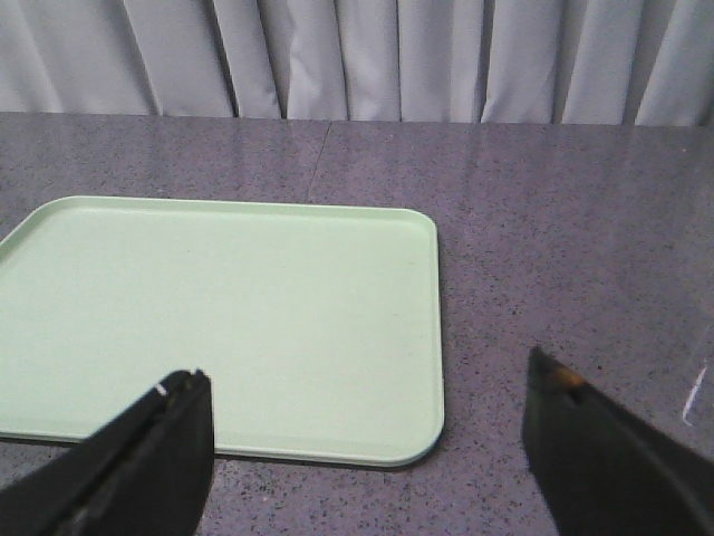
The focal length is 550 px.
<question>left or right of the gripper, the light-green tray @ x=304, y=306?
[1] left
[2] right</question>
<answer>1</answer>
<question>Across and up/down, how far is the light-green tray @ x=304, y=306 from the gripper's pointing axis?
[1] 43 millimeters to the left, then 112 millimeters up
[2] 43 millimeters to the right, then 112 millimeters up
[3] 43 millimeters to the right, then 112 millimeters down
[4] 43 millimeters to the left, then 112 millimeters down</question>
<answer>4</answer>
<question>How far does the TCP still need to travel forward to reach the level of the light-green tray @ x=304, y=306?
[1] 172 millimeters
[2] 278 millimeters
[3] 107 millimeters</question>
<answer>2</answer>
